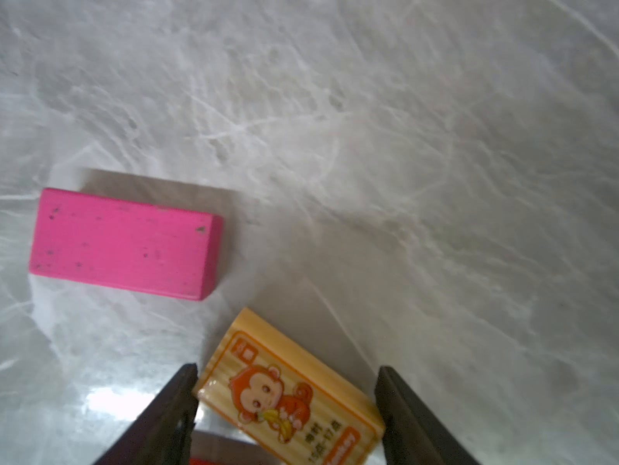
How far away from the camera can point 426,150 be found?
109 millimetres

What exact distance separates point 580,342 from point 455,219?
67 millimetres

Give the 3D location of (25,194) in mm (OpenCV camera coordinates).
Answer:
(-114, -14, 95)

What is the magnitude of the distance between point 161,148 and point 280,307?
0.249ft

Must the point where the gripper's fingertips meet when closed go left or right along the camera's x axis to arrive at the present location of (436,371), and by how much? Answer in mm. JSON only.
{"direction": "right", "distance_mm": 57}

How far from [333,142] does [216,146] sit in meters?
0.047

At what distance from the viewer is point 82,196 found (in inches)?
3.27

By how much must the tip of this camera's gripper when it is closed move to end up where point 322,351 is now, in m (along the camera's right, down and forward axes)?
(0.012, -0.007, 0.008)

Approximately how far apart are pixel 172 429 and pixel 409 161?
11.7 cm

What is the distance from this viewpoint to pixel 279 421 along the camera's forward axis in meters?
0.085

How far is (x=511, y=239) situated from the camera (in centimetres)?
11.1

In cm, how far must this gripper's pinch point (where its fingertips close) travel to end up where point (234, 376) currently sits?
2.2

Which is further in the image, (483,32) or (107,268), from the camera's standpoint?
(483,32)

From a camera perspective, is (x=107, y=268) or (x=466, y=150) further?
(x=466, y=150)

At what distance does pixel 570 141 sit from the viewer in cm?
11.4

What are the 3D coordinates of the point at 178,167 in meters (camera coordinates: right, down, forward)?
(-0.053, -0.024, 0.100)

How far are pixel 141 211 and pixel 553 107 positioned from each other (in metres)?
0.163

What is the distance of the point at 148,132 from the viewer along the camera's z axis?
100mm

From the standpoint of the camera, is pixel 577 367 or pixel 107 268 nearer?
pixel 107 268

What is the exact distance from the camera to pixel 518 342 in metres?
0.111

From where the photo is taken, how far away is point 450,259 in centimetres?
10.9

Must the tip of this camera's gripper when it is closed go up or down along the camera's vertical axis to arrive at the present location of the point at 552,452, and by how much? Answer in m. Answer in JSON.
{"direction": "down", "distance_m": 0.030}

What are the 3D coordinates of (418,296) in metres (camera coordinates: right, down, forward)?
(0.042, 0.024, 0.107)

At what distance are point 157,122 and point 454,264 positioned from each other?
130 mm

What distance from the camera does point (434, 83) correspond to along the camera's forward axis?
11.0cm
